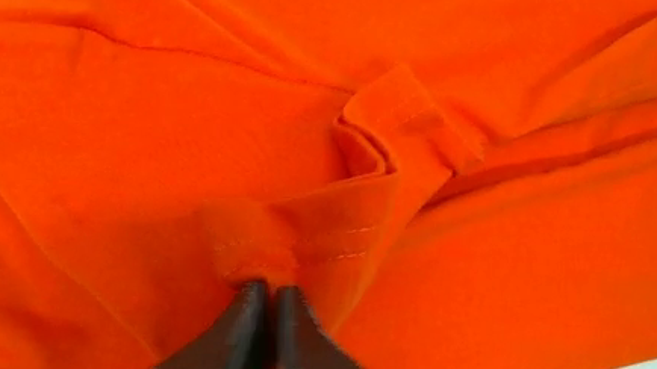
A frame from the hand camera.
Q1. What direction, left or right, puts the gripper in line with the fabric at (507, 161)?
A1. Right.

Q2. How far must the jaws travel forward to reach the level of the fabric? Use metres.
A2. 0.121 m.

